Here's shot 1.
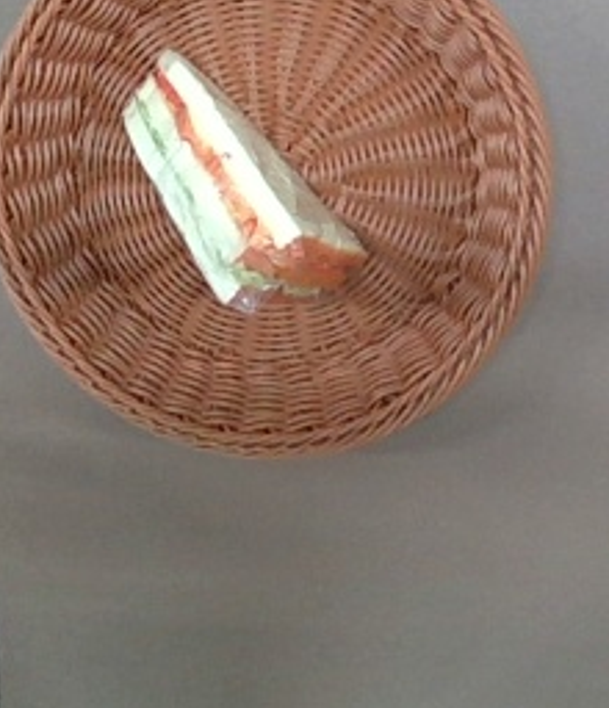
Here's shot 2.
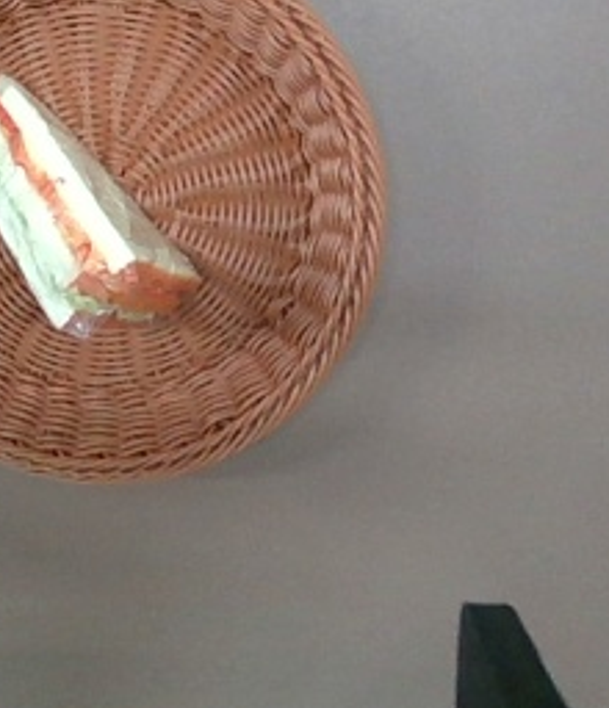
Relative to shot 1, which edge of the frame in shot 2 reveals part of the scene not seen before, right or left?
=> right
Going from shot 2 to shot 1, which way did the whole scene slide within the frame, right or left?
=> right
